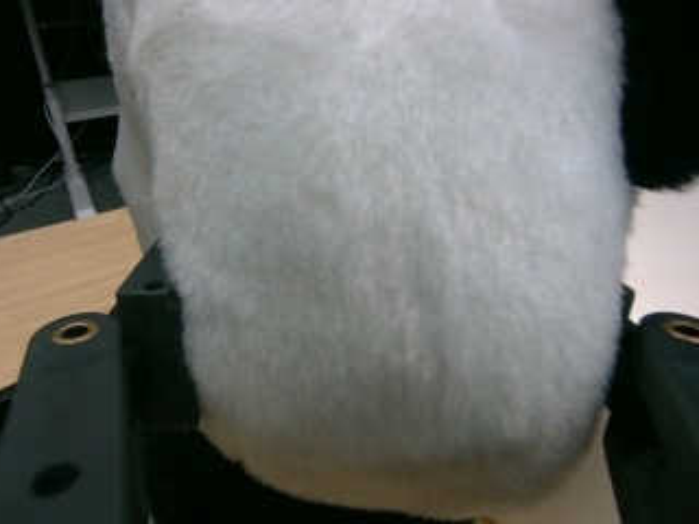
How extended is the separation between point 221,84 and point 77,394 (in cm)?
4.9

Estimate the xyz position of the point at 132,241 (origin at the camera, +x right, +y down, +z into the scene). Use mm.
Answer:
(-191, -18, 404)

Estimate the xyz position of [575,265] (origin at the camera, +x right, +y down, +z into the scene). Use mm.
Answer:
(31, 0, 68)

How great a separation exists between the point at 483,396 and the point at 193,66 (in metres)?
0.07

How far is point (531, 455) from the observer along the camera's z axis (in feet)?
0.23

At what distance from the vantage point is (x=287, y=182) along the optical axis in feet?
0.23

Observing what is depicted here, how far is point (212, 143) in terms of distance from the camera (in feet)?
0.23

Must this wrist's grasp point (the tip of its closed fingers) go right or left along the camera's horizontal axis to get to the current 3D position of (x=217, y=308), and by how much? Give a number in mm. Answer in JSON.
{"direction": "left", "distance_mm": 19}

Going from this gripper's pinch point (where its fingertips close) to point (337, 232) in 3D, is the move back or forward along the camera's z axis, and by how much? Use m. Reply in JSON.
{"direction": "back", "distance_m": 0.040}

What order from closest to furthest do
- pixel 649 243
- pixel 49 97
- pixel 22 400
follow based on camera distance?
pixel 22 400, pixel 649 243, pixel 49 97

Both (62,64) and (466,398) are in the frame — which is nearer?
(466,398)

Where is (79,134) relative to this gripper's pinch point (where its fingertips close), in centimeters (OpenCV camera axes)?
(-107.0, -50.3, 170.8)

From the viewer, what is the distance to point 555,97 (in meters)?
0.07

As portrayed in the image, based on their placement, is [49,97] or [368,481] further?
[49,97]

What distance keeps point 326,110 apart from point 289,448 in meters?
0.05

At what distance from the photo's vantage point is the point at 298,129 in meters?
0.07

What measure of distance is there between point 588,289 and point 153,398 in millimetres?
70

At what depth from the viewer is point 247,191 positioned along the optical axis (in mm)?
71

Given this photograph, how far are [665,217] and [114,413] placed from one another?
576mm

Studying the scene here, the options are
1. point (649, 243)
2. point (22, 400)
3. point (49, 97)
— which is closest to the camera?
point (22, 400)

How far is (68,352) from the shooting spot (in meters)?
0.07

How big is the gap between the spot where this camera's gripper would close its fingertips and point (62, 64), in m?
1.95

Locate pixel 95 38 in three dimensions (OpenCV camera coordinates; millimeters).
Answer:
(-920, -809, 1651)

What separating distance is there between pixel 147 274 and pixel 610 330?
2.90 inches

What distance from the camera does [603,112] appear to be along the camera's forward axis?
7.1cm

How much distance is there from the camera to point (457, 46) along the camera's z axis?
7.0 centimetres
